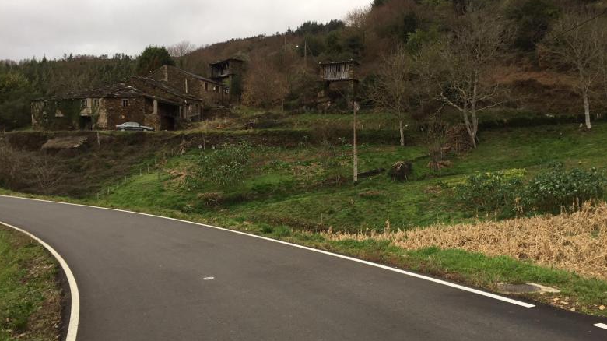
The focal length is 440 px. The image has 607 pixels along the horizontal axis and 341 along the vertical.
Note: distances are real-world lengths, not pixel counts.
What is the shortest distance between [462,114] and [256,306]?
1505 inches

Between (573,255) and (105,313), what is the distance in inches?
394

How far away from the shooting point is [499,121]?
127 feet

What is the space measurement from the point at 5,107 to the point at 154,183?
4113cm

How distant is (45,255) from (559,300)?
13153mm

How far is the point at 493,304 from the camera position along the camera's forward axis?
6799mm

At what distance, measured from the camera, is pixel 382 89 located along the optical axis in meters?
44.9

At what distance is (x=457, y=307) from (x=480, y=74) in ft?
117

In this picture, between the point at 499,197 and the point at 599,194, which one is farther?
the point at 499,197

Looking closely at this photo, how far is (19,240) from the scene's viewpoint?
15.7 metres

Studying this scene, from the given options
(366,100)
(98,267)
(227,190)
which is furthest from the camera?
(366,100)

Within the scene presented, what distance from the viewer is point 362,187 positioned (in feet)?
98.0

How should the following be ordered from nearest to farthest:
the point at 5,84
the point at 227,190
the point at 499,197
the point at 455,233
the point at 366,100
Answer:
the point at 455,233
the point at 499,197
the point at 227,190
the point at 366,100
the point at 5,84

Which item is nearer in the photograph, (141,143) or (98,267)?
(98,267)

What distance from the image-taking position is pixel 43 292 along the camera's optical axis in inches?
368

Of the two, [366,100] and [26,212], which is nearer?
[26,212]

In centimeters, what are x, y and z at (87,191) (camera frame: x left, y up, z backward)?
(1716, -170, -3510)

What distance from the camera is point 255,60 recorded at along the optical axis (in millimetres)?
76635

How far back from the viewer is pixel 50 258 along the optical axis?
12.7m

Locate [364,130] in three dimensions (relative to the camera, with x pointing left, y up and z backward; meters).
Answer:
(-5.52, 3.62, -39.85)

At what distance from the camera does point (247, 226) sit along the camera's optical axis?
54.9ft

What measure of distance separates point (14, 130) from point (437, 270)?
207 ft

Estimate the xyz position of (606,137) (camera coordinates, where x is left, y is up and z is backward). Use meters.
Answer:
(-22.09, 2.41, -32.11)
